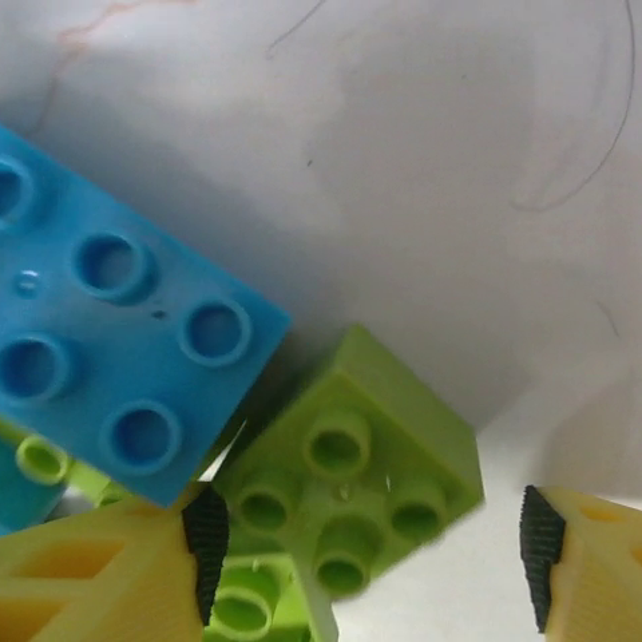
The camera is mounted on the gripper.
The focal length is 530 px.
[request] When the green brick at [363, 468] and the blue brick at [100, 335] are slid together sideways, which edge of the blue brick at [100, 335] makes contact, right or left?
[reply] right
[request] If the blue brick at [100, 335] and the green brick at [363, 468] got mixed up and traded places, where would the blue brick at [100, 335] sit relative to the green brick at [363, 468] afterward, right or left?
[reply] right
